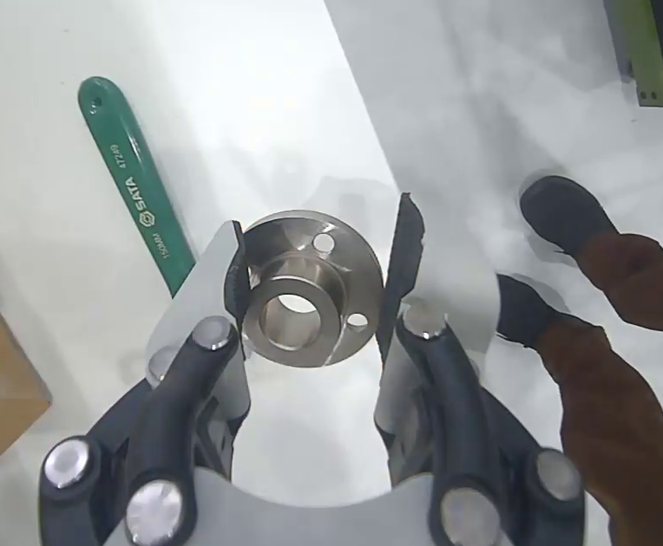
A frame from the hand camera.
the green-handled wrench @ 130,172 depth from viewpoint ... 18.6cm
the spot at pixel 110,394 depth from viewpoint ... 24.9cm
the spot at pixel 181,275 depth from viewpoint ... 20.4cm
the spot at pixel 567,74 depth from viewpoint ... 69.1cm
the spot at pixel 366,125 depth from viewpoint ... 17.3cm
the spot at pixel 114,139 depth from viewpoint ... 18.0cm
